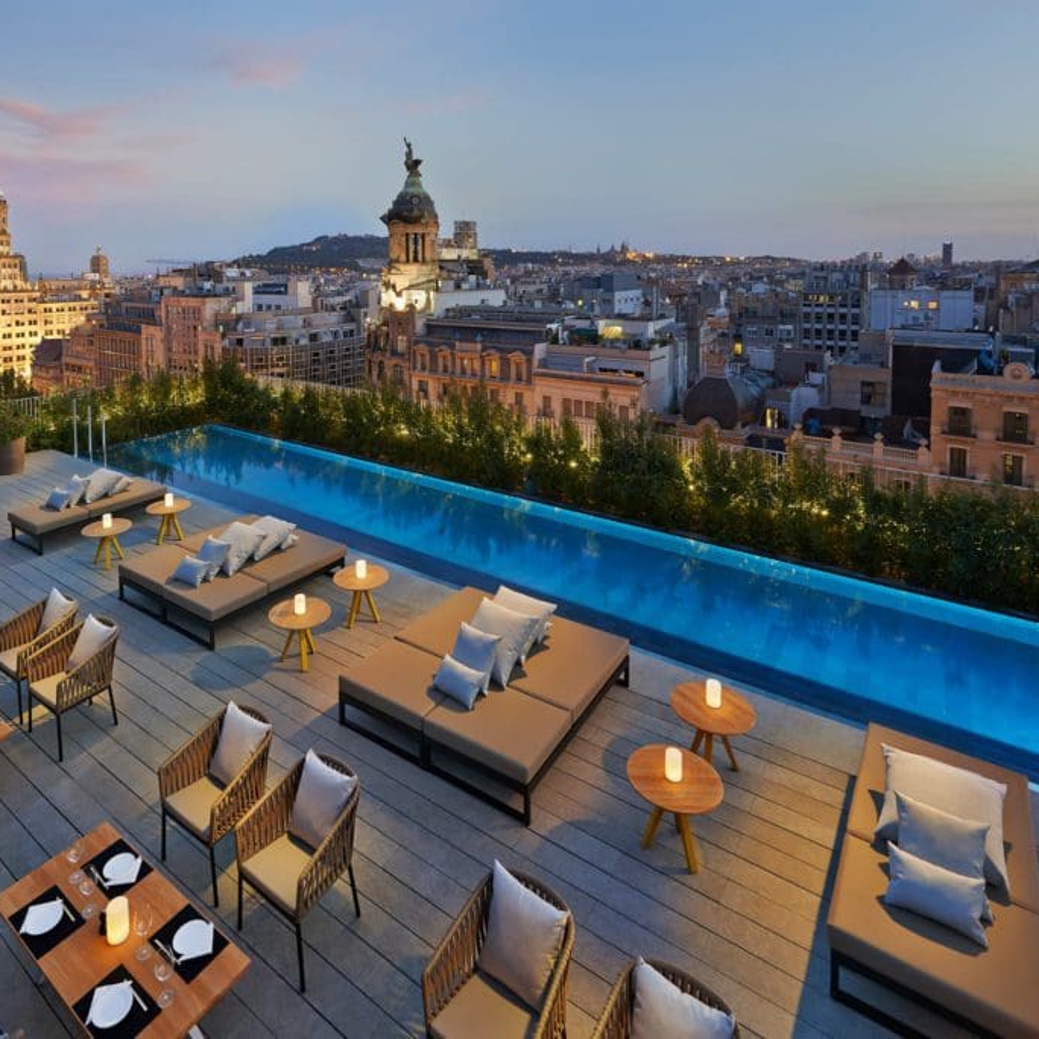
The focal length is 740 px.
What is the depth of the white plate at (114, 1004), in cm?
344.5
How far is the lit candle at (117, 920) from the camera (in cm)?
374.0
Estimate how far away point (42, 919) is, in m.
3.896
